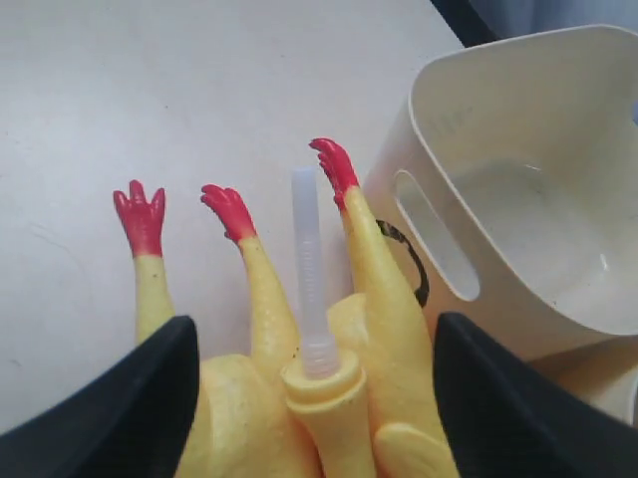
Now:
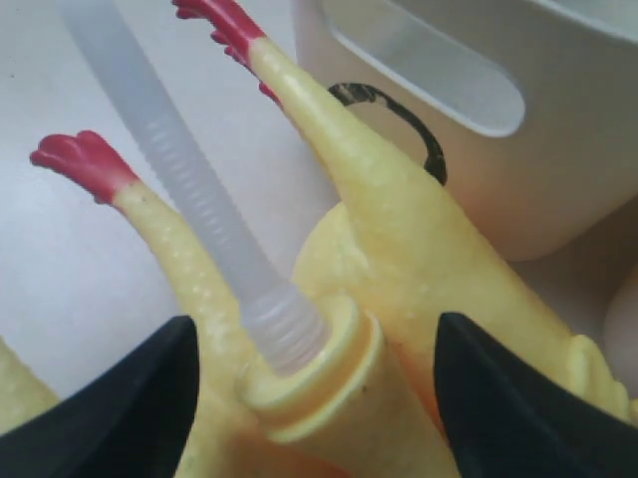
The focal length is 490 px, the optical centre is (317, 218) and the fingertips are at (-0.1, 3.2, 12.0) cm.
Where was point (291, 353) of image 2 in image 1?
[319, 369]
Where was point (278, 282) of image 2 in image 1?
[326, 331]
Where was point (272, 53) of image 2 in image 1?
[359, 198]
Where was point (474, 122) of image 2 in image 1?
[451, 285]
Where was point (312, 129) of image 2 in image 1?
[366, 251]
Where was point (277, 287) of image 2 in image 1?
[325, 333]
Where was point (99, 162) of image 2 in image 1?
[237, 215]
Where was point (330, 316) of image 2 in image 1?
[343, 358]
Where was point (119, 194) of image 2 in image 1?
[244, 240]
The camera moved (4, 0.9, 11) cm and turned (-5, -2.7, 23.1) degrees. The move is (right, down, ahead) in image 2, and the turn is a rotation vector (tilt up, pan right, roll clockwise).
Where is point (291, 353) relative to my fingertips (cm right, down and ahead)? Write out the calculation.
Same point in image 1: (319, 369)
Lens distortion: small
Without the rotation = (319, 369) rotated by (5, 2.7, -23.1) degrees = (391, 308)
Shift in x = 391 − 291 = 100 px
Pixels from centre = 391 − 317 = 74 px
Depth = (focal length × move right − pixels from centre × move ahead) ÷ shift = (490 × 4 − 74 × 11) ÷ 100 = (1960 − 814) ÷ 100 = 1146 ÷ 100 = 11.5 cm
Right of the camera = (x − centre x) × depth ÷ focal length = (291 − 317) × 11.5 ÷ 490 = -0.6 cm
Down from the camera = (y − centre y) × depth ÷ focal length = (353 − 218) × 11.5 ÷ 490 = 3.2 cm
Offset = (right, down, depth) − fingertips = (-0.6, 3.2, 11.5) − (-0.1, 3.2, 12.0) = (-0.5, 0.0, -0.5) cm
Is that point where the fingertips would close? yes
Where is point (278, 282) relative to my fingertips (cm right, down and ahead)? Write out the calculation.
Same point in image 1: (326, 331)
Lens distortion: small
Without the rotation = (326, 331) rotated by (5, 2.7, -23.1) degrees = (383, 271)
Shift in x = 383 − 278 = 105 px
Pixels from centre = 383 − 317 = 66 px
Depth = (focal length × move right − pixels from centre × move ahead) ÷ shift = (490 × 4 − 66 × 11) ÷ 105 = (1960 − 726) ÷ 105 = 1234 ÷ 105 = 11.8 cm
Right of the camera = (x − centre x) × depth ÷ focal length = (278 − 317) × 11.8 ÷ 490 = -0.9 cm
Down from the camera = (y − centre y) × depth ÷ focal length = (282 − 218) × 11.8 ÷ 490 = 1.5 cm
Offset = (right, down, depth) − fingertips = (-0.9, 1.5, 11.8) − (-0.1, 3.2, 12.0) = (-0.8, -1.7, -0.2) cm
Is that point where the fingertips would close? maybe
